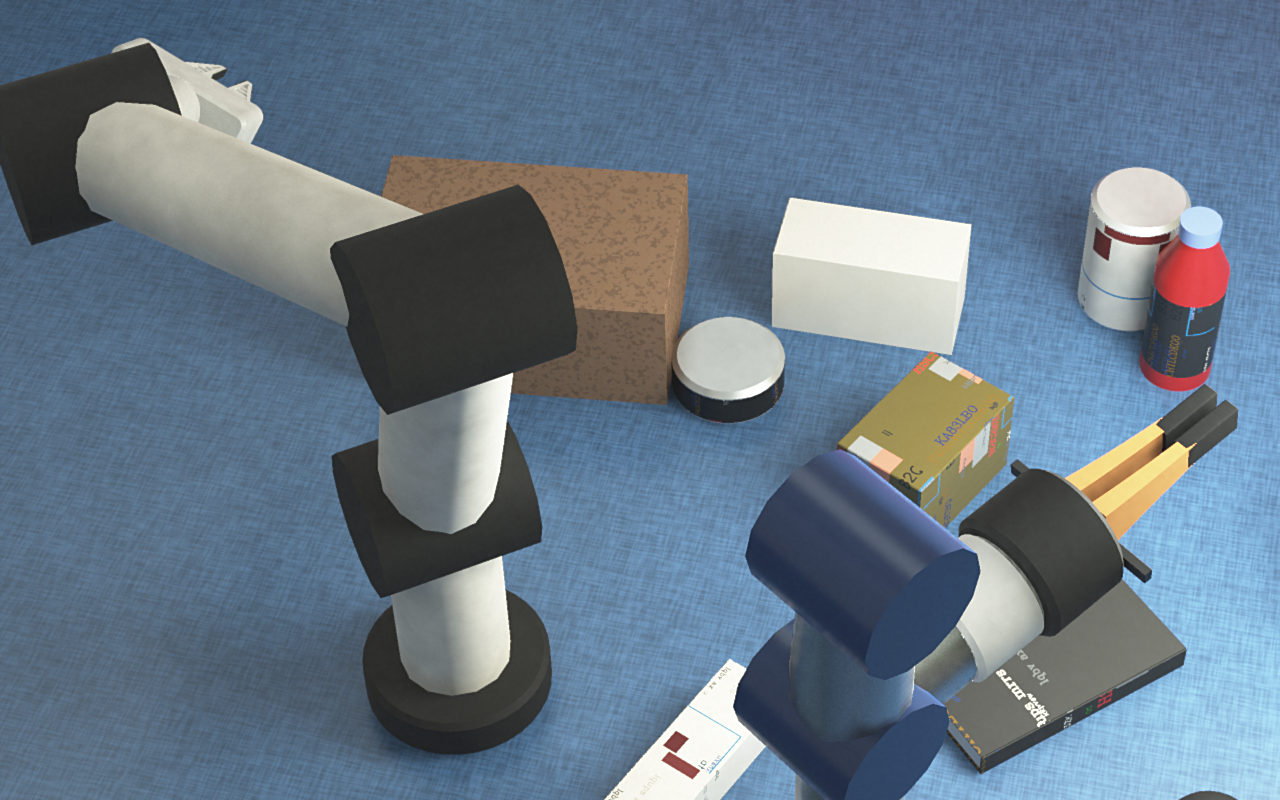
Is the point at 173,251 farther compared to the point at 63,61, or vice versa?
the point at 63,61

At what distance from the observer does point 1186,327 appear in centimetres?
193.6

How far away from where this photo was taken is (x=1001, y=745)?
1.752 metres

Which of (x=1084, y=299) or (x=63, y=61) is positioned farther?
(x=63, y=61)

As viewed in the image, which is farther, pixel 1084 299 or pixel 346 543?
pixel 1084 299

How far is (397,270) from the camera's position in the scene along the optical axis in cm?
138.1

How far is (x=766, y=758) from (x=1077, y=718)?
212 millimetres

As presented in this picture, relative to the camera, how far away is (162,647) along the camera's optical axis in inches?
72.79

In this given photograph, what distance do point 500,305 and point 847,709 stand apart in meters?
0.280

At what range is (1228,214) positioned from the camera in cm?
211.4

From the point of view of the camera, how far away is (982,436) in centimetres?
187.3

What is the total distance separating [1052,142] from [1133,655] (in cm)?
54.0

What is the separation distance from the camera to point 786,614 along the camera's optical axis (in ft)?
6.084

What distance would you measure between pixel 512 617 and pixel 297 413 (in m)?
0.285

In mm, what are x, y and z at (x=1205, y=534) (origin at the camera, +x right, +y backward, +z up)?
(406, -1894, -97)

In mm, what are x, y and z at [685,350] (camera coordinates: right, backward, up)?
(34, -1980, 37)

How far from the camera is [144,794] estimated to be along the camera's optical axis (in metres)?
1.766
